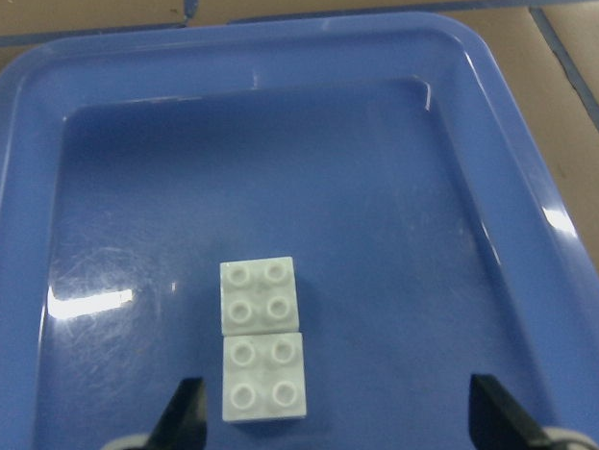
> Report the depth value at the spot at pixel (315, 99). (in cm)
Approximately 26.7 cm.
> Which is farther away in this picture, the spot at pixel (526, 19) or the spot at pixel (568, 175)?
The spot at pixel (526, 19).
> Say how far the spot at pixel (315, 201) is from the spot at pixel (324, 156). (in cm)
Approximately 3.0 cm.
> Distance, the spot at pixel (568, 175) to the spot at pixel (315, 99)? (in cm)
Approximately 15.1 cm.
